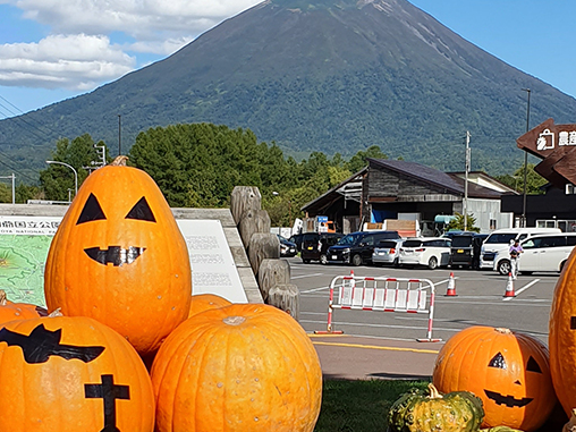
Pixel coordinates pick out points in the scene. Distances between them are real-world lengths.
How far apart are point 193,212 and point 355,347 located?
560 centimetres

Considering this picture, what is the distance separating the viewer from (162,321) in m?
3.05

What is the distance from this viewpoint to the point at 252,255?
8188 mm

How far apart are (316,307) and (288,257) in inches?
1083

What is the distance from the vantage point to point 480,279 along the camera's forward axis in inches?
1162

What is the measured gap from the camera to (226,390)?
2727mm

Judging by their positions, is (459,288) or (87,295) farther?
(459,288)

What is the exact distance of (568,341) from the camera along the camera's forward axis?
280 centimetres

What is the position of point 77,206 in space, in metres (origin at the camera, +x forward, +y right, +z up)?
(3.12, -0.80, 0.03)

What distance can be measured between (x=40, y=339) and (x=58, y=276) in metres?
0.48

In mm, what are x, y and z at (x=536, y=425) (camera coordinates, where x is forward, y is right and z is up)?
(3152, 996, -841)

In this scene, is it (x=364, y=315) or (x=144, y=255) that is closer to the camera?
(x=144, y=255)

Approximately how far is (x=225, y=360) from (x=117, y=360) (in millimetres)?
358

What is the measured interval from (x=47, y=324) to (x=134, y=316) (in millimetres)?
397

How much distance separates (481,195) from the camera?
204 feet

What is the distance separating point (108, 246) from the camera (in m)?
3.00

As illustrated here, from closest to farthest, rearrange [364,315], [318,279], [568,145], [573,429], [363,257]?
[573,429], [568,145], [364,315], [318,279], [363,257]

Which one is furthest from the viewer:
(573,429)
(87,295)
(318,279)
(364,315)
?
(318,279)

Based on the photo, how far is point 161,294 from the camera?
9.91ft

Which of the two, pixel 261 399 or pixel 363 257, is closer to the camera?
pixel 261 399

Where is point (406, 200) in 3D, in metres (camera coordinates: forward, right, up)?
(61.66, 9.16, 1.23)

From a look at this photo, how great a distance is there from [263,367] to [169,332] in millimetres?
507

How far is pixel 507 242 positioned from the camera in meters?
34.4
